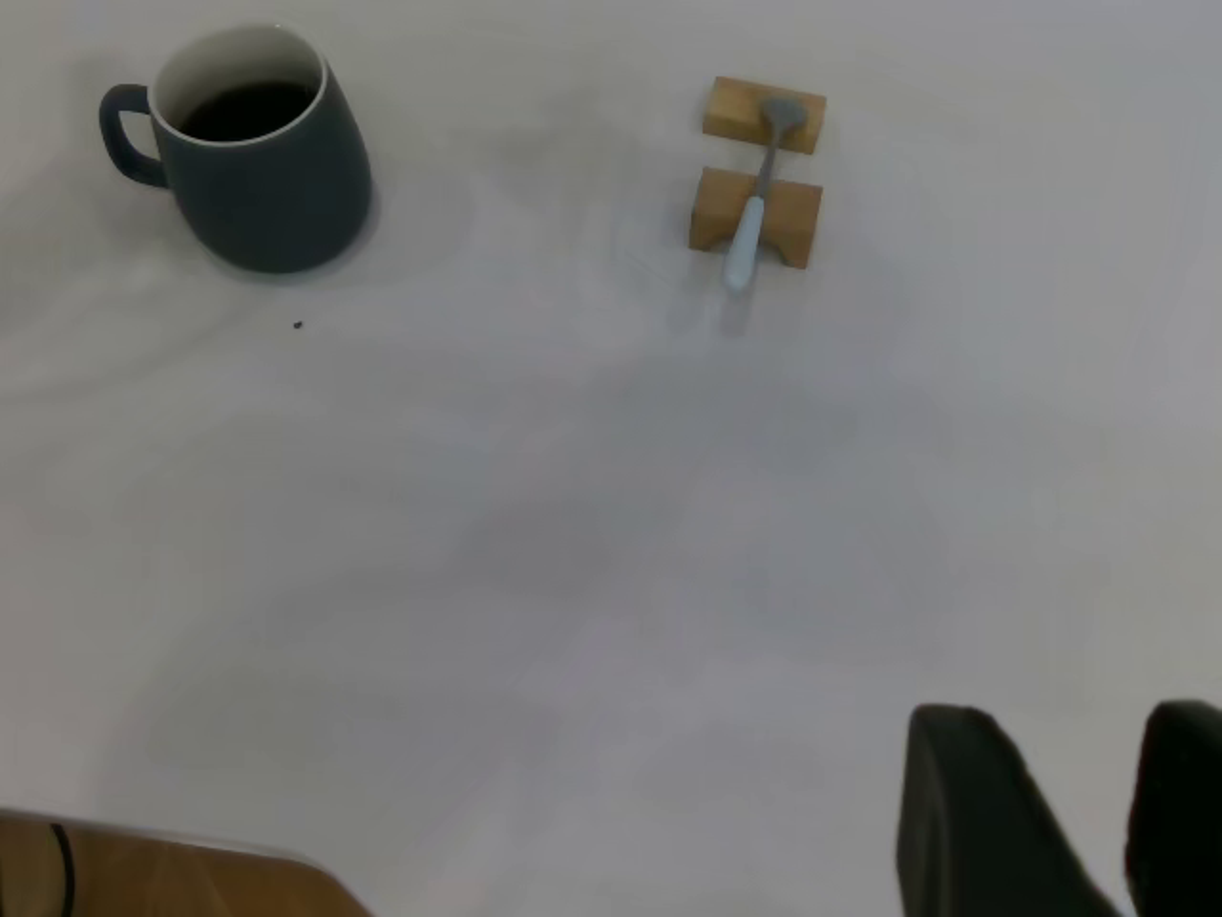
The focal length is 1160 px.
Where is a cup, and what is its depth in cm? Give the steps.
Pixel: (273, 199)
Edge pixels: (176, 199), (347, 102)
Apparent size = √((347 − 176)² + (199 − 102)²) = 197 px
Actual size ≈ 9.1 cm
Depth = focal length × actual size ÷ apparent size = 1160 × 9.1 ÷ 197 = 53.6 cm
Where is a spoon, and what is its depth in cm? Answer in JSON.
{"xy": [783, 113], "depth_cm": 60.4}
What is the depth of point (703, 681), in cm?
47.4
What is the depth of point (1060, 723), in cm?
46.8
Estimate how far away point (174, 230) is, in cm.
58.1
